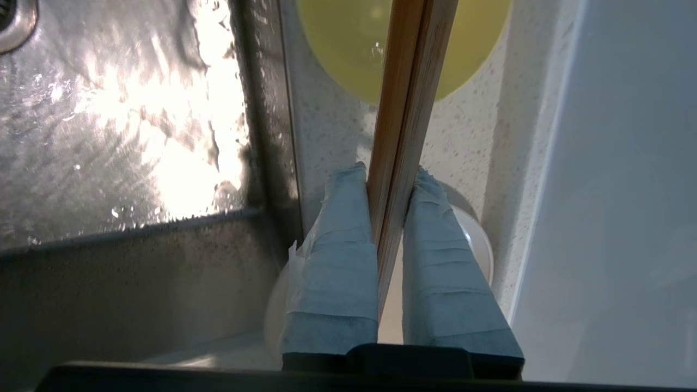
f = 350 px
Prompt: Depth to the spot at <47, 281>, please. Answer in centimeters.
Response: Around 37.9 cm.

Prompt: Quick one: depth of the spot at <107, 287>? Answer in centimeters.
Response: 37.6 cm or so.

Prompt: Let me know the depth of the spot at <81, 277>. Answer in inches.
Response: Its depth is about 15.1 in.

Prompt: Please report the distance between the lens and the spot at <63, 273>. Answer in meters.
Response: The spot at <63, 273> sits about 0.389 m away.

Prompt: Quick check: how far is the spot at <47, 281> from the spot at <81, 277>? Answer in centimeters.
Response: Roughly 3.4 cm in a straight line.

